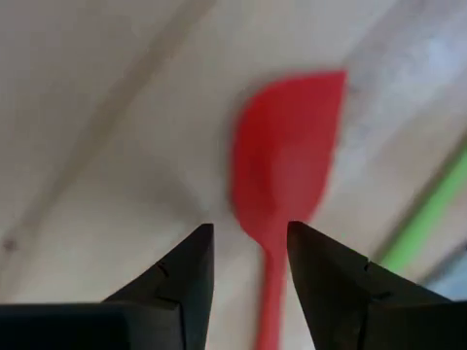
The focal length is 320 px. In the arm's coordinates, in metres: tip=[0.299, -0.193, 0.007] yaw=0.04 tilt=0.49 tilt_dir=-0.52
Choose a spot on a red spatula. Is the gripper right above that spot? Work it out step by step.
Red spatula: at (280, 155)
Going straight down, the gripper lands at: (233, 212)
Offset right in the image ~ 0.018 m
Offset up in the image ~ 0.021 m
Image right, in the arm's axes = (cos(yaw), sin(yaw)) = (cos(0.04), sin(0.04)) = (0.999, 0.040)
Image up, in the arm's axes = (-sin(yaw), cos(yaw)) = (-0.040, 0.999)
Move = offset right * image right + offset up * image up = 0.018 * (0.999, 0.040) + 0.021 * (-0.040, 0.999) = (0.017, 0.022) m
Target = tip + move = (0.299, -0.193) + (0.017, 0.022) = (0.316, -0.171) m
Distance to move = sqrt(0.017**2 + 0.022**2) = 0.028 m
Lined up (within 0.02 m)? 0.028 >= 0.02, so no
